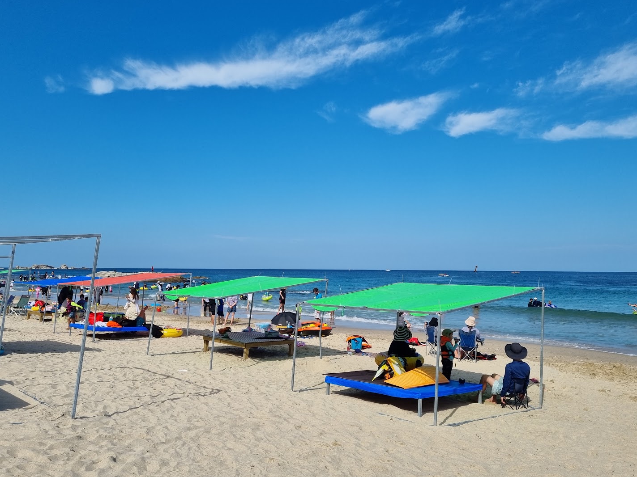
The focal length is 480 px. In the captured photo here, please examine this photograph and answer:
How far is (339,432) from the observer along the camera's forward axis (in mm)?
6450

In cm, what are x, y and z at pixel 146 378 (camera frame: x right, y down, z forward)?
(-321, 262, 881)

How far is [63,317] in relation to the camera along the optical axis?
20.3m

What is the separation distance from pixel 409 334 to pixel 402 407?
1529mm

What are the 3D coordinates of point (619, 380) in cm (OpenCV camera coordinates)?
(720, 342, 1142)

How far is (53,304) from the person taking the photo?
21142mm

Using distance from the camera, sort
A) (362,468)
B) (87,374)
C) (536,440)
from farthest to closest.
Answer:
(87,374), (536,440), (362,468)

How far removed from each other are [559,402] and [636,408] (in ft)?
4.36

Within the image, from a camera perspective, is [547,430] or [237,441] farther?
[547,430]

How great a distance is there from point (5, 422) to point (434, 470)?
196 inches

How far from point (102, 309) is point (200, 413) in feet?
80.3

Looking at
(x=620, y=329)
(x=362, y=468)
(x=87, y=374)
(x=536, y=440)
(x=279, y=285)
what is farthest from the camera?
(x=620, y=329)

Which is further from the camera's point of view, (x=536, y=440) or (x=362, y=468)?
(x=536, y=440)

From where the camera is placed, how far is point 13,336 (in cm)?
1347

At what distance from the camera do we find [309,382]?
32.1ft

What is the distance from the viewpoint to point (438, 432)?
6.77m

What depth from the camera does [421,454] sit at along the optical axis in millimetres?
5786

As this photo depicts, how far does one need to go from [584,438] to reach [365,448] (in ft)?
11.2

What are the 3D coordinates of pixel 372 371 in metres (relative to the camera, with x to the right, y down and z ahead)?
(1.08, 2.67, 9.48)

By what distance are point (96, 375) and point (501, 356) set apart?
11.6 m

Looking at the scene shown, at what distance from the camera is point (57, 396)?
275 inches

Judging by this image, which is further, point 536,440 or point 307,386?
point 307,386

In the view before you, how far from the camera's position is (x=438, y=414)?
7.77 meters
